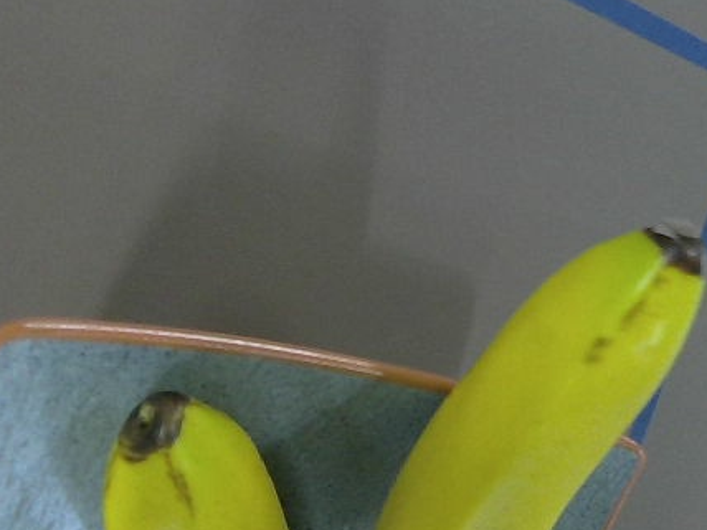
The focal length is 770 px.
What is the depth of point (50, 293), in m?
0.220
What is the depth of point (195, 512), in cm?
17.2
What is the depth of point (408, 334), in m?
0.283
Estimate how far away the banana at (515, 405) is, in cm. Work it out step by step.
Real size ~ 3.6 cm
Endpoints: (468, 373), (599, 463)
Size in the image = sqrt((599 - 468)**2 + (463 - 373)**2) = 159 px
Distance from the camera = focal length * real size / size in the image = 770 * 3.6 / 159 = 17.4 cm
